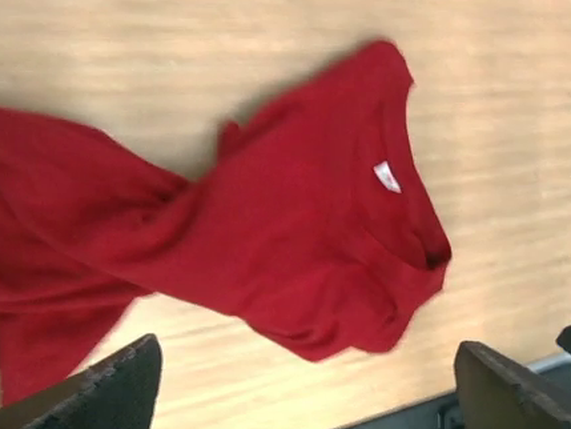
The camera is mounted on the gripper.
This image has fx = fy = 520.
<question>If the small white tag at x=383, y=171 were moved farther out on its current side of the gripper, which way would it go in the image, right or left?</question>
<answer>right</answer>
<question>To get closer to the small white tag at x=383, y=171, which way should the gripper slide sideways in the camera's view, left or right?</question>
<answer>right</answer>
